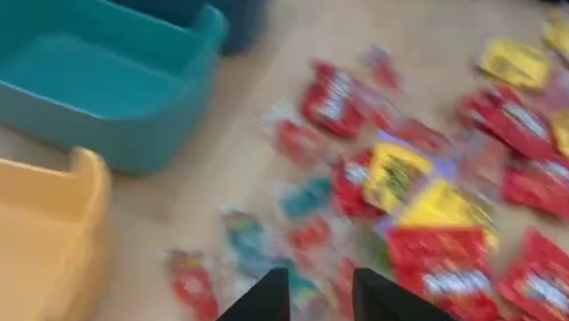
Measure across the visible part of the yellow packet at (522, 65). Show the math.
True span ≈ 7.7 cm
Edges: (482, 53), (548, 73)
Apparent span = √((548 - 482)² + (73 - 53)²) = 69 px
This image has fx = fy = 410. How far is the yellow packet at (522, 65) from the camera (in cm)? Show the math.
Depth = focal length · true span / apparent span = 410 · 7.7 / 69 = 45.8 cm
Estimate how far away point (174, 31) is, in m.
0.342
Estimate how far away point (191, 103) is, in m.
0.309
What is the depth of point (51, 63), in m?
0.362
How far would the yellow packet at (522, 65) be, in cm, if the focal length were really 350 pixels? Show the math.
Depth = focal length · true span / apparent span = 350 · 7.7 / 69 = 39.1 cm
